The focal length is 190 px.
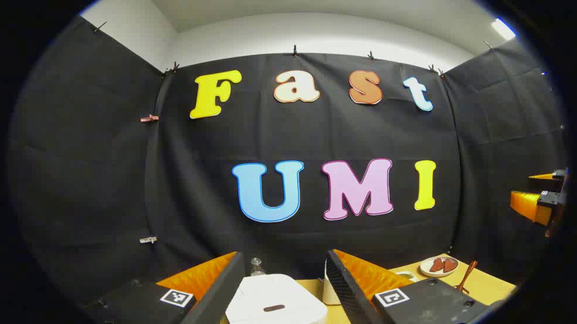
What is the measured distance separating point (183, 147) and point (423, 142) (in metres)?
1.27

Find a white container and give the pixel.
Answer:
(330, 290)

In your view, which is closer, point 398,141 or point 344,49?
point 398,141

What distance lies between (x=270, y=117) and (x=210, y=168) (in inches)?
16.18

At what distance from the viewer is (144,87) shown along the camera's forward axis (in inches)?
30.18

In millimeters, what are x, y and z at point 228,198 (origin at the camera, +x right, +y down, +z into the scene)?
(-282, 192, 838)

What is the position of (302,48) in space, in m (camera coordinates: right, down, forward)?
(0.096, -0.830, 1.000)

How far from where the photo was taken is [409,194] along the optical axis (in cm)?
77.1

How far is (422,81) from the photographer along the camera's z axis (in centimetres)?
88.5

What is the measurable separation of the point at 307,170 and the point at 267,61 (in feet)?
2.44

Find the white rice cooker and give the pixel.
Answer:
[276,311]

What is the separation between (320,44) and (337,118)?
654 mm

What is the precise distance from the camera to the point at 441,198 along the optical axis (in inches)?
29.45

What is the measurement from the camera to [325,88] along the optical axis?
0.91m

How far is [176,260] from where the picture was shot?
77.0cm

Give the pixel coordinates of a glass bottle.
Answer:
(256, 267)

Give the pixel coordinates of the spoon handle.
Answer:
[468, 271]

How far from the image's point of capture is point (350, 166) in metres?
0.83

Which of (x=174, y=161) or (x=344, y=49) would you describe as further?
(x=344, y=49)

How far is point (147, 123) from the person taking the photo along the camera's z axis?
32.34 inches
